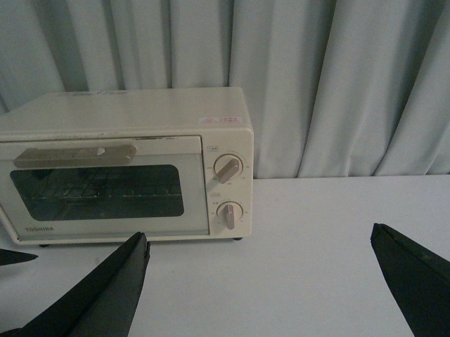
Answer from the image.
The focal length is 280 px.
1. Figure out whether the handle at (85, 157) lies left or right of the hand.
Left
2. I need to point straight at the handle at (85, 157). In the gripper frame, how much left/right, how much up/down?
16.5cm to the left and 7.2cm down
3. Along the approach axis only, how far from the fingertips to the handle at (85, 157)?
20.1cm
